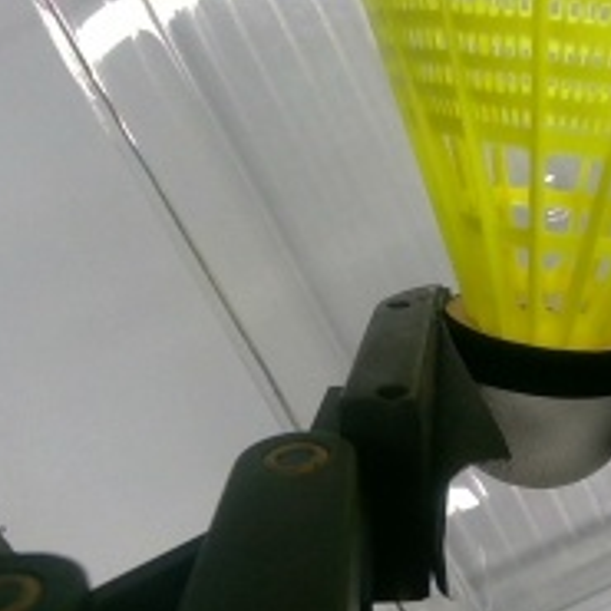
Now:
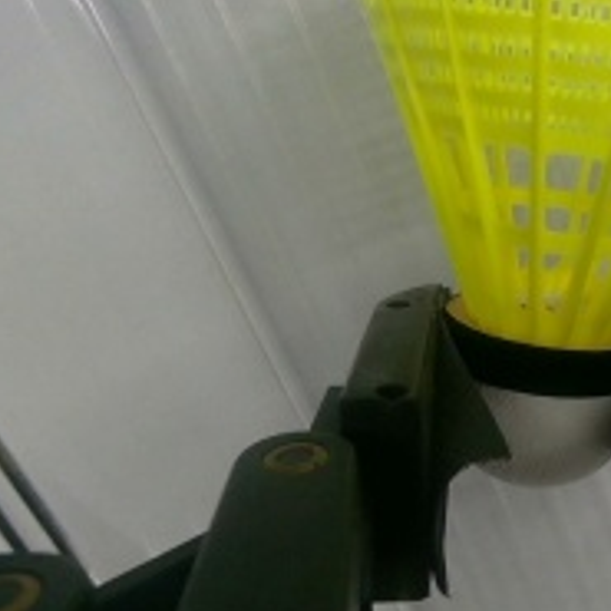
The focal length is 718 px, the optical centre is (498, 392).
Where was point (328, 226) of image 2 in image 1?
[333, 205]
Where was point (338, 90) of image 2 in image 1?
[335, 122]
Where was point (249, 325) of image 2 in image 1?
[287, 271]
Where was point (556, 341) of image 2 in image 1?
moved
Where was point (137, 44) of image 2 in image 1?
[215, 103]
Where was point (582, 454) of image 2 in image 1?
on the gripper
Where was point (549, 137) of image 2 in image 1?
moved
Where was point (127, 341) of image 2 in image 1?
[211, 286]
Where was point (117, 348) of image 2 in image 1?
[204, 291]
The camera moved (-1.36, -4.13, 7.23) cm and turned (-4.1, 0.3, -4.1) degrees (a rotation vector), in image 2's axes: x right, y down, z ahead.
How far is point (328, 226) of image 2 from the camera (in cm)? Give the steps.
Match in image 1: (333, 205)
Lens distortion: small
With the camera's turn undone = (333, 205) rotated by (4.1, -0.3, 4.1) degrees = (341, 137)
Shift in y = 137 - 226 = -89 px
Pixels from centre = 137 - 392 = -255 px
Depth = (focal length * move down - pixels from centre * move ahead) / shift = (718 * (-4.13) - (-255) * 7.23) / (-89) = (-2965.34 - (-1843.65)) / (-89) = -1121.69 / (-89) = 12.6 cm
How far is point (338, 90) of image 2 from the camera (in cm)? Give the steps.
Match in image 1: (335, 122)
Lens distortion: small
With the camera's turn undone = (335, 122) rotated by (4.1, -0.3, 4.1) degrees = (348, 50)
Shift in y = 50 - 90 = -40 px
Pixels from centre = 50 - 392 = -342 px
Depth = (focal length * move down - pixels from centre * move ahead) / shift = (718 * (-4.13) - (-342) * 7.23) / (-40) = (-2965.34 - (-2472.66)) / (-40) = -492.68 / (-40) = 12.3 cm
